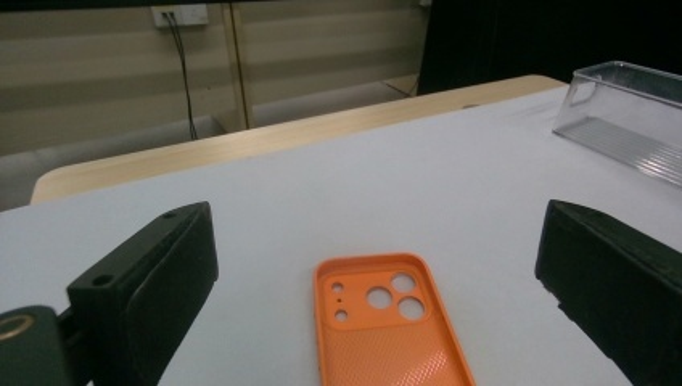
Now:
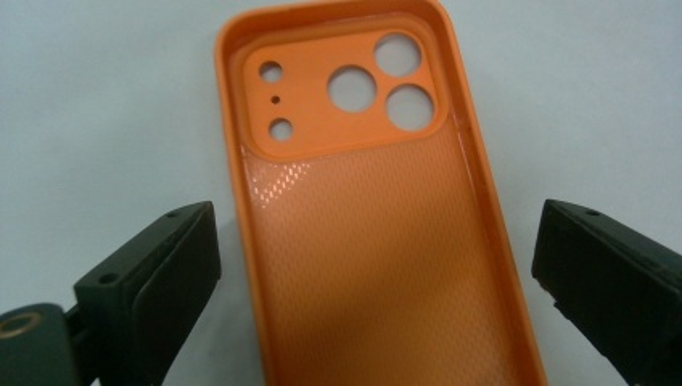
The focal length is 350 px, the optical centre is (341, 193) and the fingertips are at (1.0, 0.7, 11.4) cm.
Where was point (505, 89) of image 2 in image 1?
[464, 301]
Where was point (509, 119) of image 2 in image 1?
[468, 317]
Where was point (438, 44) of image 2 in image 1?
[423, 278]
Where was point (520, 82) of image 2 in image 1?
[472, 298]
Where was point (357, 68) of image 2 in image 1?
[382, 288]
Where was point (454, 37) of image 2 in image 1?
[430, 275]
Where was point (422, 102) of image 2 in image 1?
[417, 305]
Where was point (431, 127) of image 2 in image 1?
[423, 318]
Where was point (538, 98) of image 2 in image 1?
[484, 307]
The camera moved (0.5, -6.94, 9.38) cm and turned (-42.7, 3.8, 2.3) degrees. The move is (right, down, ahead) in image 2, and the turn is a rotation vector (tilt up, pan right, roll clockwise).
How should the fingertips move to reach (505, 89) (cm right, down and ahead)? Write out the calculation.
In image 1: (464, 301)
Lens distortion: small
With the camera's turn undone = (464, 301) rotated by (42.7, -3.8, -2.3) degrees = (443, 21)
Shift in y = 21 - 89 = -68 px
Pixels from centre = 21 - 193 = -172 px
Depth = (focal length · move down - pixels from centre · move ahead) / shift = (350 · (-6.94) - (-172) · 9.38) / (-68) = (-2429 - (-1613.36)) / (-68) = -815.64 / (-68) = 12.0 cm
Right of the camera = (x - centre x) · depth / focal length = (505 - 341) · 12.0 / 350 = 5.6 cm
Down from the camera = (y - centre y) · depth / focal length = (89 - 193) · 12.0 / 350 = -3.6 cm
Offset = (right, down, depth) - fingertips = (5.6, -3.6, 12.0) - (1.0, 0.7, 11.4) = (4.6, -4.3, 0.6) cm
Between the fingers? no
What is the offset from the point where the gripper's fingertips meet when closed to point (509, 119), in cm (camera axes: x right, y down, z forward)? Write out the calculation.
In image 1: (468, 317)
Lens distortion: small
With the camera's turn undone = (468, 317) rotated by (42.7, -3.8, -2.3) degrees = (444, 38)
Shift in y = 38 - 119 = -81 px
Pixels from centre = 38 - 193 = -155 px
Depth = (focal length · move down - pixels from centre · move ahead) / shift = (350 · (-6.94) - (-155) · 9.38) / (-81) = (-2429 - (-1453.9)) / (-81) = -975.1 / (-81) = 12.0 cm
Right of the camera = (x - centre x) · depth / focal length = (509 - 341) · 12.0 / 350 = 5.8 cm
Down from the camera = (y - centre y) · depth / focal length = (119 - 193) · 12.0 / 350 = -2.5 cm
Offset = (right, down, depth) - fingertips = (5.8, -2.5, 12.0) - (1.0, 0.7, 11.4) = (4.8, -3.2, 0.6) cm
Between the fingers? no
